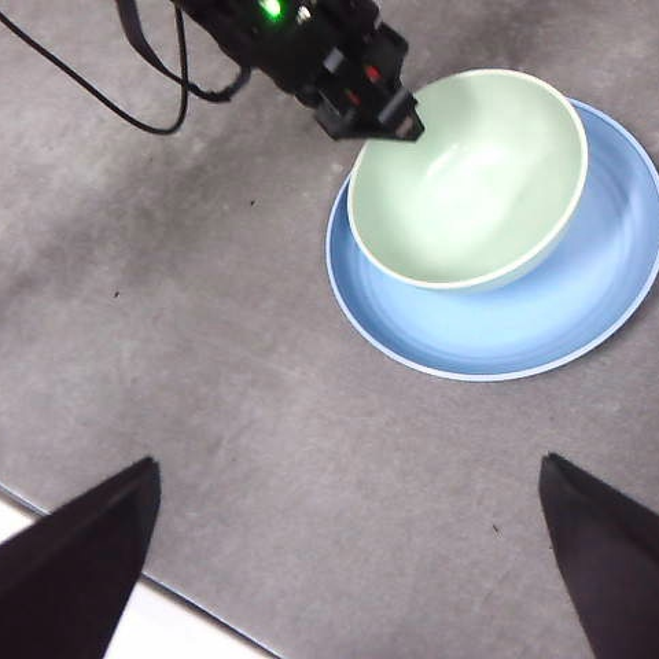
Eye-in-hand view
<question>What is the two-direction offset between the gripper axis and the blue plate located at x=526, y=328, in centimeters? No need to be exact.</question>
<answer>10 to the right / 6 down</answer>
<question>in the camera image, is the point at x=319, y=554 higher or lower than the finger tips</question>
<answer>lower</answer>
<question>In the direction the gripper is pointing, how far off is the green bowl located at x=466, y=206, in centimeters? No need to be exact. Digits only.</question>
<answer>30</answer>
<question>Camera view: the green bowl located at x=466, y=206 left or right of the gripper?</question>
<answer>right</answer>
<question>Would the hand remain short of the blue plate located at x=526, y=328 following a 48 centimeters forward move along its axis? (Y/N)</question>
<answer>N</answer>
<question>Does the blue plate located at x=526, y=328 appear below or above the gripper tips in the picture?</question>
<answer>above</answer>
